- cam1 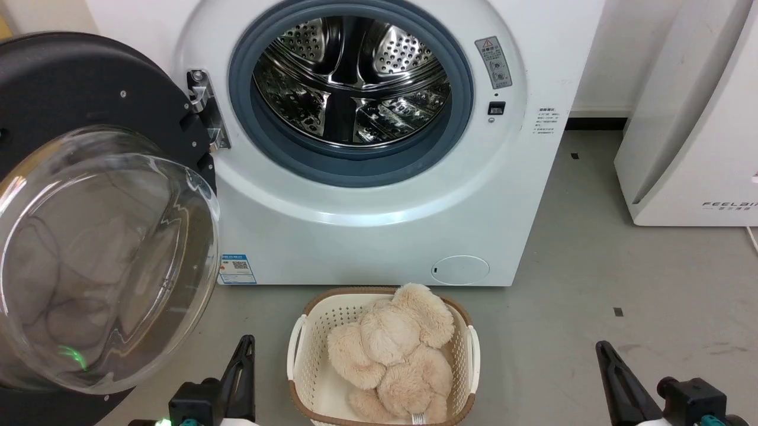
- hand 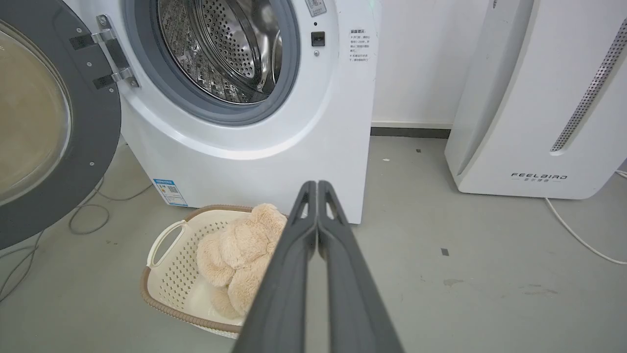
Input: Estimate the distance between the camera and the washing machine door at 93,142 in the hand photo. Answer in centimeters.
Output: 46.2 cm
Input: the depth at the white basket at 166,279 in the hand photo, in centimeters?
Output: 48.8 cm
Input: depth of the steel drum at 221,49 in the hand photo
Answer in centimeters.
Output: 78.7 cm
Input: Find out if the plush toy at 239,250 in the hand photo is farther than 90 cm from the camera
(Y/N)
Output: N
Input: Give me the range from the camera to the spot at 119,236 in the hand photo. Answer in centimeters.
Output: 72.5 cm
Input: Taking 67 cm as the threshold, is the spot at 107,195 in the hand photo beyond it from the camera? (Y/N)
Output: Y
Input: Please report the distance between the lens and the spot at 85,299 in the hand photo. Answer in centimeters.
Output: 57.5 cm
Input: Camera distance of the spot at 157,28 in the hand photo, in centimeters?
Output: 49.3 cm
